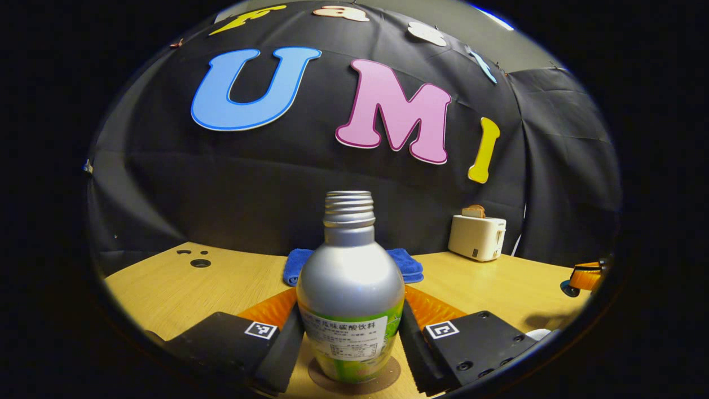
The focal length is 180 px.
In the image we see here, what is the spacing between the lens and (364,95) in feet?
1.336

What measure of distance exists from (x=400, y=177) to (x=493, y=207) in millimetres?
490

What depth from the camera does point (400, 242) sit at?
52.6 centimetres

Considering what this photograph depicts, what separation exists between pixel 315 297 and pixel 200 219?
0.502 m

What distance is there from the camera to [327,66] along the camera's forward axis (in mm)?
374

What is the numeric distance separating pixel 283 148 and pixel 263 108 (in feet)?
0.438

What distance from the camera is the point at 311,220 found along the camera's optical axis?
44.5cm

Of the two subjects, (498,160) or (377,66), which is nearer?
(377,66)

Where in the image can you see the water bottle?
(350, 289)

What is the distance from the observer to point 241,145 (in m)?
0.364

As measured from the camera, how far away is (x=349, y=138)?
422mm

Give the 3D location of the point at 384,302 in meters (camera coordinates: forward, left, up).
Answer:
(0.073, -0.015, -0.056)

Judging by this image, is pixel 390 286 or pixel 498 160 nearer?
pixel 390 286

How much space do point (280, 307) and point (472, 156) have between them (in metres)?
0.717

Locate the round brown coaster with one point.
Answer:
[355,382]

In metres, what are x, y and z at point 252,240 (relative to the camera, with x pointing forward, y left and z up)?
(0.418, 0.273, -0.125)

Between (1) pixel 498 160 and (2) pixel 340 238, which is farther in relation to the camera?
(1) pixel 498 160

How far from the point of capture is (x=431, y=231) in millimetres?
554

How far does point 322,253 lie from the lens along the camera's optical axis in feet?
0.291
